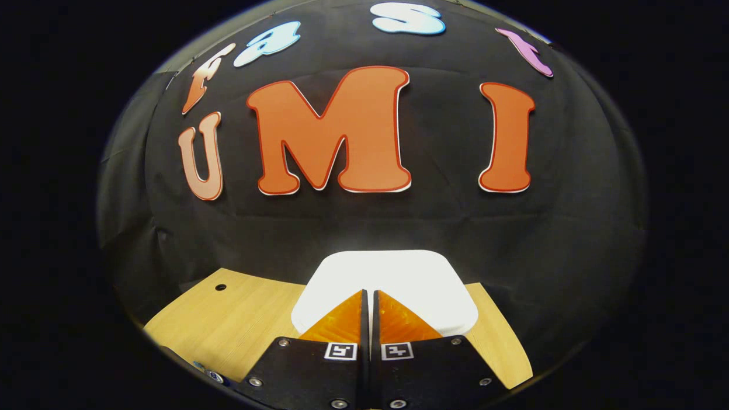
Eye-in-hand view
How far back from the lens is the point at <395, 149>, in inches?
About 13.1 in
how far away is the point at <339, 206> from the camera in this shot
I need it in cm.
About 40.5 cm
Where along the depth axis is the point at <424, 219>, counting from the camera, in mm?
About 399 mm
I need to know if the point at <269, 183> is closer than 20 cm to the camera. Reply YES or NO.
NO
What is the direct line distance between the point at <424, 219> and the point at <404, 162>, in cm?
About 15.2 cm
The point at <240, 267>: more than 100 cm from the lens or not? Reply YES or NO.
NO
